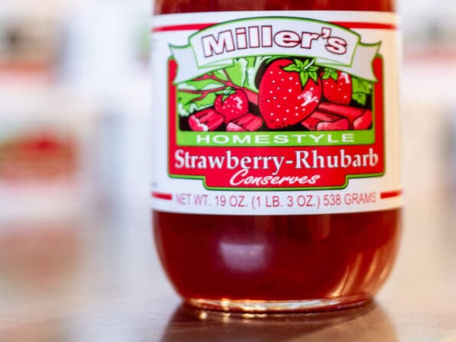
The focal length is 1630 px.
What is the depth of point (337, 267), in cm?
49.0
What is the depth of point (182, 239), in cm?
49.7
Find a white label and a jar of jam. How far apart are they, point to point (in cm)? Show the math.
White label: at (276, 113), depth ≈ 48.2 cm
Jar of jam: at (274, 78), depth ≈ 48.3 cm
Difference in the image plane ≈ 1.0 cm
Depth difference = 48.3 − 48.2 = 0.1 cm
Total distance = √(difference in the image plane² + depth difference²) = √(1.0² + 0.1²) = 1.0 cm
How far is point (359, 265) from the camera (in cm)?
49.8
